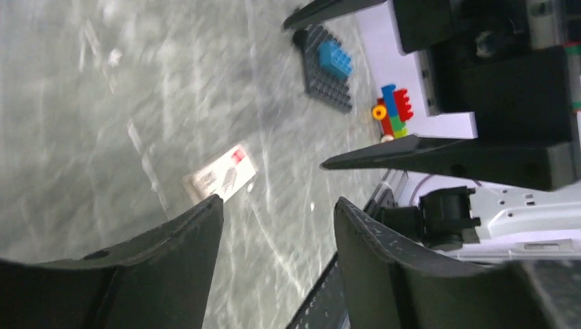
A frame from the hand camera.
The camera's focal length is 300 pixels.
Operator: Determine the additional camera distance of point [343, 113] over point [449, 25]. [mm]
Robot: around 318 mm
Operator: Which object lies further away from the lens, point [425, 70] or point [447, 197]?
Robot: point [447, 197]
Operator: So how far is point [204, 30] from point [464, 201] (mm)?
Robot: around 402 mm
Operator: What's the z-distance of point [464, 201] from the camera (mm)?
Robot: around 421 mm
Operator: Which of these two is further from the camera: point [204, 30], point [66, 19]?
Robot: point [204, 30]
